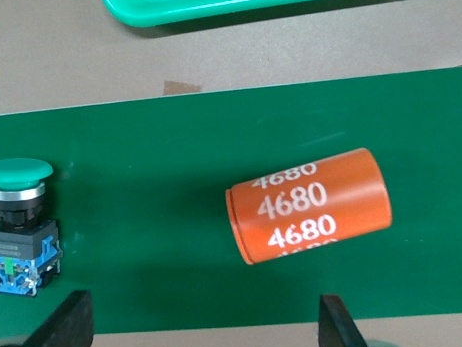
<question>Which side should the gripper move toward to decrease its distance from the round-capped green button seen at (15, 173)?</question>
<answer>Left</answer>
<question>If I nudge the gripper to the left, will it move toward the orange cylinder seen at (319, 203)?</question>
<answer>No</answer>
